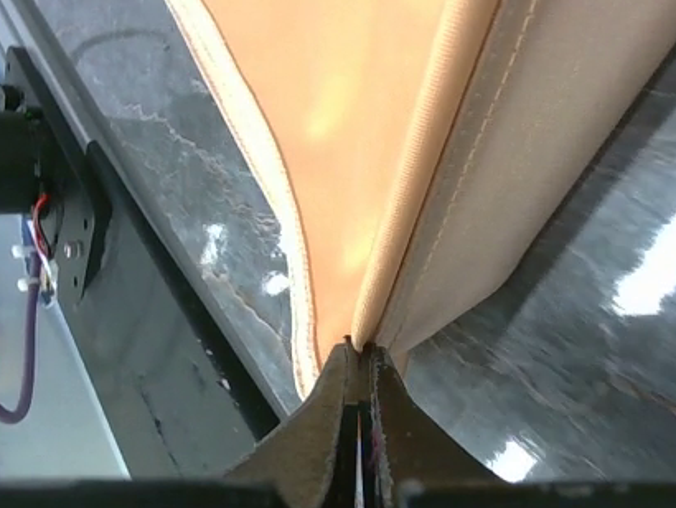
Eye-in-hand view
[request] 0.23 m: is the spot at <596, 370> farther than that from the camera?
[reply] nope
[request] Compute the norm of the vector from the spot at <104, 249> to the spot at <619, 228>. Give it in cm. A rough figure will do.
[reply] 29
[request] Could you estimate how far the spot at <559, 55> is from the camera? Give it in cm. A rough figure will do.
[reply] 10
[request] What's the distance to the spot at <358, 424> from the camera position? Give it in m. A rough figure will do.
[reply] 0.10
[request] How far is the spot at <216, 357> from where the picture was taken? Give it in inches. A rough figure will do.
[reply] 10
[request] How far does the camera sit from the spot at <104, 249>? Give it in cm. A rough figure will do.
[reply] 35
